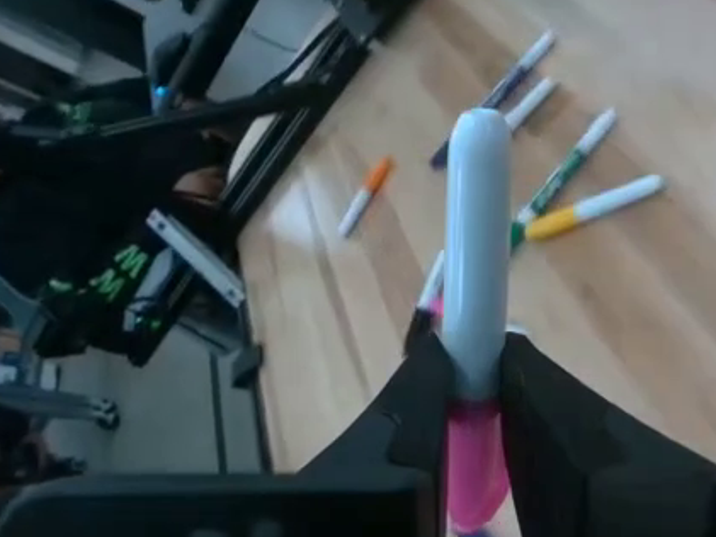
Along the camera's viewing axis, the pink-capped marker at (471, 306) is 4 inches out.
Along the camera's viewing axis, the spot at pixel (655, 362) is 11 inches out.
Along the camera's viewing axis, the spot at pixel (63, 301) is 31 inches out.
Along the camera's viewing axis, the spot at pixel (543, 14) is 16 inches out.
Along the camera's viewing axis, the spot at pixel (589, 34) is 14 inches out.
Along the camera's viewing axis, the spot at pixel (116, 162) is 25 inches out.
